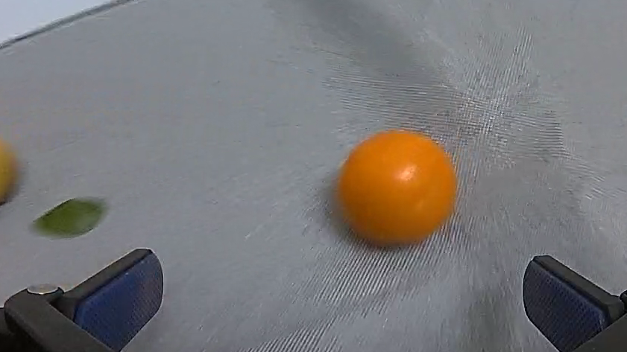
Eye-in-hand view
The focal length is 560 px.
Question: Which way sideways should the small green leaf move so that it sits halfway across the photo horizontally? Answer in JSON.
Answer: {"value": "right"}

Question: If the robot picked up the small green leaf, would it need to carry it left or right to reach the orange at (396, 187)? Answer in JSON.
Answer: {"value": "right"}

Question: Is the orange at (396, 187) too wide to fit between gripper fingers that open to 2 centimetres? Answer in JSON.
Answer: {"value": true}

